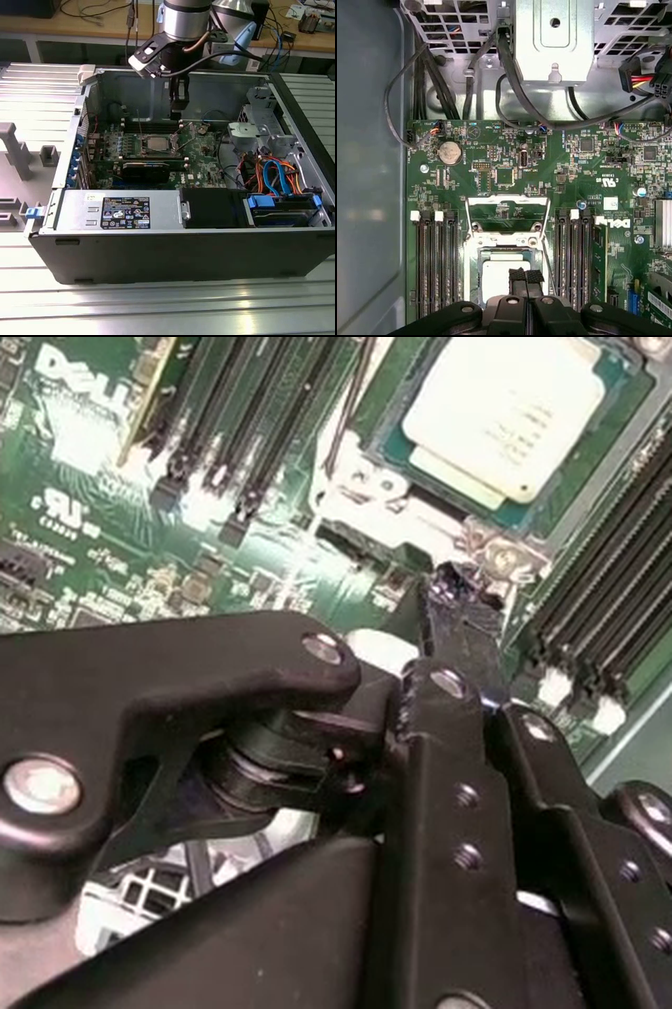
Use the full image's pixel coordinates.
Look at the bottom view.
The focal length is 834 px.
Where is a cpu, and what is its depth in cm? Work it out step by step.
Pixel: (509, 398)
Edge pixels: (437, 357), (574, 443)
Apparent span = √((574 - 437)² + (443 - 357)²) = 162 px
True span ≈ 4.3 cm
Distance from the camera = focal length · true span / apparent span = 834 · 4.3 / 162 = 22.1 cm
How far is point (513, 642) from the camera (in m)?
0.259
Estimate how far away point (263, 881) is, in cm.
7.8
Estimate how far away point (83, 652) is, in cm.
8.8
